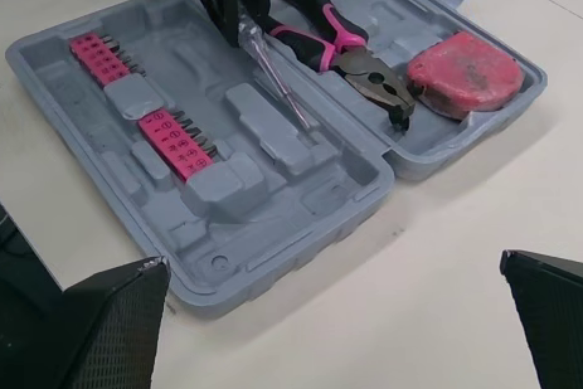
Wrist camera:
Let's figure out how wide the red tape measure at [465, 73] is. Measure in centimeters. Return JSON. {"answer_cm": 6.1}
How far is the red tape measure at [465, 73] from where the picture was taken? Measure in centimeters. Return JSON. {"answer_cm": 28.5}
